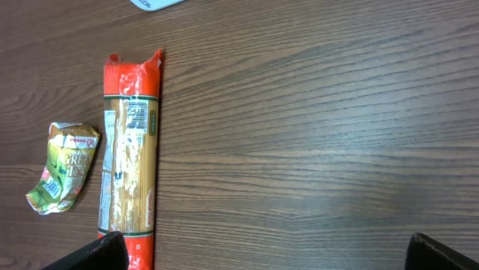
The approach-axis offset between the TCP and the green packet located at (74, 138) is 29cm.
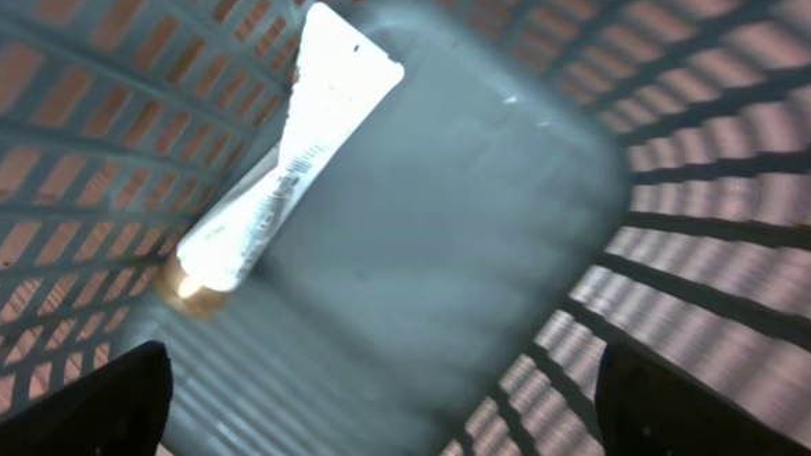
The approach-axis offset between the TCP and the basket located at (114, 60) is 12cm.
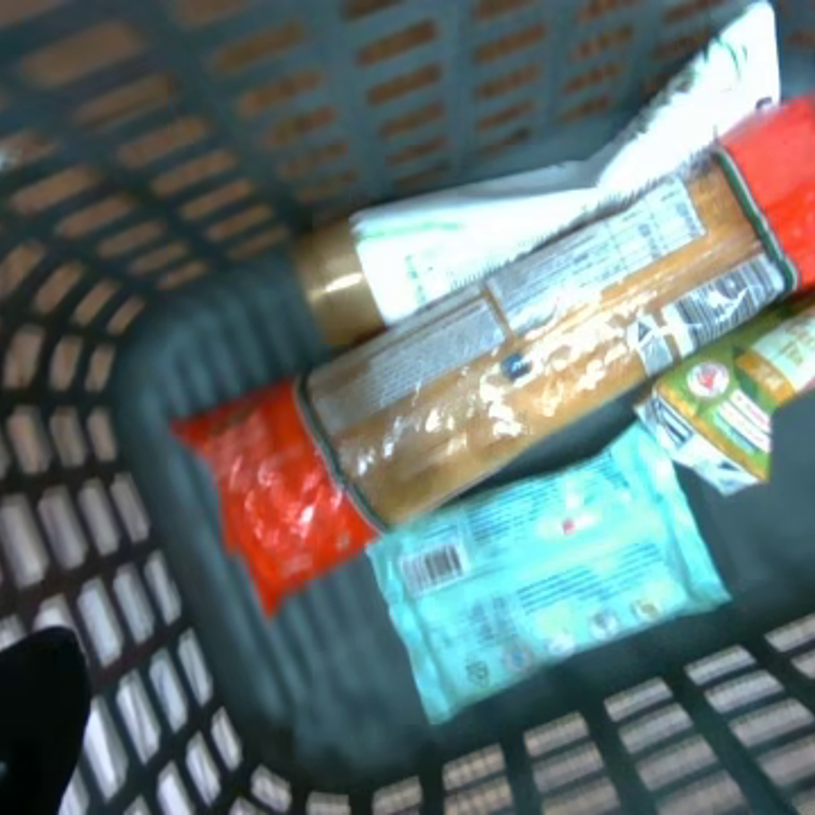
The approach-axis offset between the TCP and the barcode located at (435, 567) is 19cm.
